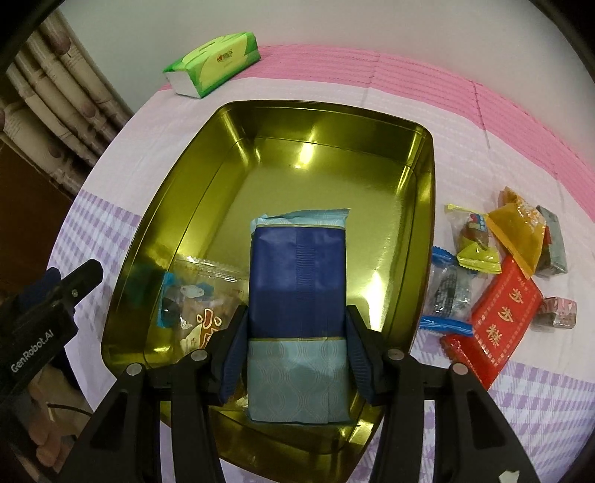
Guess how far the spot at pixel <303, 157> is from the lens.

18.5 cm

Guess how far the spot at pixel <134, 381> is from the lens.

5.6 cm

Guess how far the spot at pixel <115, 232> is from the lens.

19.7 cm

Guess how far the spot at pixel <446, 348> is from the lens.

11.7 cm

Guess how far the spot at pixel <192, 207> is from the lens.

17.7 cm

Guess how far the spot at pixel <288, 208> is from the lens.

17.0 cm

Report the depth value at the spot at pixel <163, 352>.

14.7 cm

